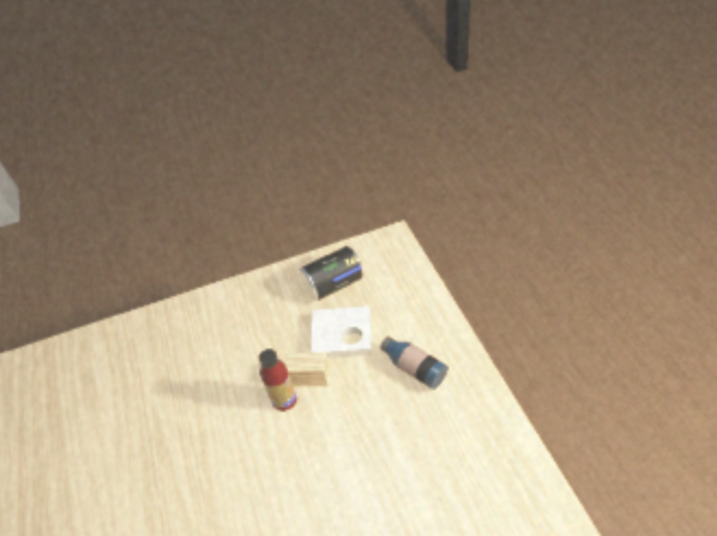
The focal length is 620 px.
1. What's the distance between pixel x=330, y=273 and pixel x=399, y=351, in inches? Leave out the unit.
8.6
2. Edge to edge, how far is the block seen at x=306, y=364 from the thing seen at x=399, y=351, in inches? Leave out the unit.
3.8
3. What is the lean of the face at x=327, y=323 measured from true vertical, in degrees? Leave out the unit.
90
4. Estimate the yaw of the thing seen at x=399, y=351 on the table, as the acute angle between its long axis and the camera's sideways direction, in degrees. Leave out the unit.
41
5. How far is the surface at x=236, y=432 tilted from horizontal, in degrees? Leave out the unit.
0
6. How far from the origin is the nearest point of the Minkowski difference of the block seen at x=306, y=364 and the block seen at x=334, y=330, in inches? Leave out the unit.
0.8
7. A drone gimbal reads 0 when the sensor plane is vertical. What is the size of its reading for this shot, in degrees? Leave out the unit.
47
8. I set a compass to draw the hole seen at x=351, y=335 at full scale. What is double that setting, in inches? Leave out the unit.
1.7
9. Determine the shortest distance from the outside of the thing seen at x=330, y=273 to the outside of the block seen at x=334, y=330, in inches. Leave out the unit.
0.9
